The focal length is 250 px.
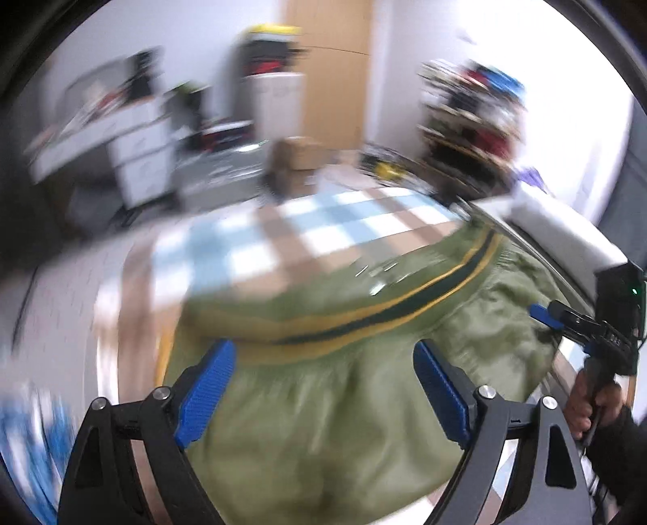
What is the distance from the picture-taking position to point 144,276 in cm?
37.5

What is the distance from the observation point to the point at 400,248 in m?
0.47

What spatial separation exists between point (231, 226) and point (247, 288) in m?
0.18

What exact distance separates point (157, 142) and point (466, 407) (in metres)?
1.59

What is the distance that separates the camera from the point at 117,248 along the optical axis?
1.03 m

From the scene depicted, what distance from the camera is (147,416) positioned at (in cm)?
5.1

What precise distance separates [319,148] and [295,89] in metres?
0.43

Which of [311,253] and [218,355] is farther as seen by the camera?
[311,253]

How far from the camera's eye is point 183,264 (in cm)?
40.5

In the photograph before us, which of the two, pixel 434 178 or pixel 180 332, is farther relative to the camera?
pixel 434 178

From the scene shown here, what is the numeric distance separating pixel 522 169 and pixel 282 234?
1.37 metres

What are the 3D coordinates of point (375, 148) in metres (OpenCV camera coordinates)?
(0.406, -1.051, 1.873)

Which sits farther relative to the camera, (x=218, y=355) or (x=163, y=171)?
(x=163, y=171)

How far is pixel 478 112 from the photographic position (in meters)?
0.96

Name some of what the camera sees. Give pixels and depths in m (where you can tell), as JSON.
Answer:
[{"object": "checked bedspread", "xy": [283, 234], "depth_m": 0.482}, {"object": "olive-green jacket", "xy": [324, 404]}, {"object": "striped ribbed hem band", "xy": [384, 319]}, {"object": "grey padded bench", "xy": [566, 234]}]

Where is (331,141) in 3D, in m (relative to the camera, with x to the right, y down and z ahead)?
(0.040, -1.189, 2.002)

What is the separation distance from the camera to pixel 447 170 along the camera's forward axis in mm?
1317

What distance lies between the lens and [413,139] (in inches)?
65.98
